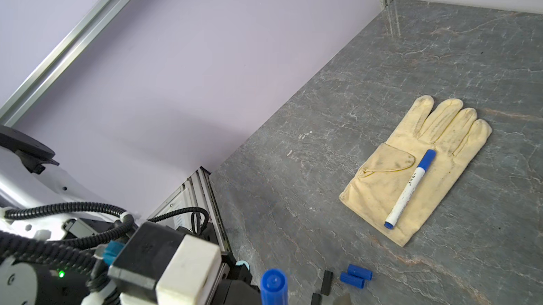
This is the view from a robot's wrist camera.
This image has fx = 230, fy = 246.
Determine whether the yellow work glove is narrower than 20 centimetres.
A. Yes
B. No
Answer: A.
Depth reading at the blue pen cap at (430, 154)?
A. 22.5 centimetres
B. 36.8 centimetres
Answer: B.
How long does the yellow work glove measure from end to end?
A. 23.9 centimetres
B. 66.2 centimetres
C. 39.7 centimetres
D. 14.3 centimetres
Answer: A.
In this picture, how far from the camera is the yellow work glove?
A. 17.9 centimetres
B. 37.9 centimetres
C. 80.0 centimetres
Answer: B.
